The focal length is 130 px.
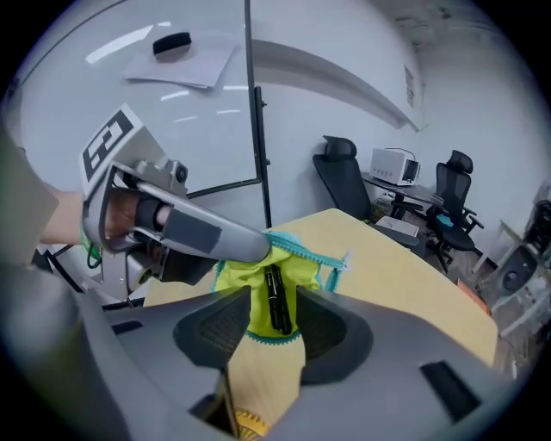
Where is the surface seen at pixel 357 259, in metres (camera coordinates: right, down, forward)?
(0.180, 0.080, 0.251)

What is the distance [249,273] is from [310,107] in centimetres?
98.5

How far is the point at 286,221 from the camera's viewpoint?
100.6cm

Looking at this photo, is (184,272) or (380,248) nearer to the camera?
(184,272)

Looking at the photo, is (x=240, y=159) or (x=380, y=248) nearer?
(x=380, y=248)

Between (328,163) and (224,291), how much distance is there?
2.899 feet

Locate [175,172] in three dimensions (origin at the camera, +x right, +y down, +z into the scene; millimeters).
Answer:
(-102, -51, 108)

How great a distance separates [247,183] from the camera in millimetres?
453

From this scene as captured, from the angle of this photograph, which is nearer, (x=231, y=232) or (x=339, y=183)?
(x=231, y=232)

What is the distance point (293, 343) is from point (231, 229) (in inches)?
7.01

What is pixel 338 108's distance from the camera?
71.6cm

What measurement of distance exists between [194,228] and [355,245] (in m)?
0.33

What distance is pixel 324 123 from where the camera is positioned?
2.430 feet

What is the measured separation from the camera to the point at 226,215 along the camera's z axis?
2.523ft

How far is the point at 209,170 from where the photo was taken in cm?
37.8

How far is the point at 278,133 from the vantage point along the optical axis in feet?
2.20

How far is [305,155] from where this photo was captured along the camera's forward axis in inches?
31.79
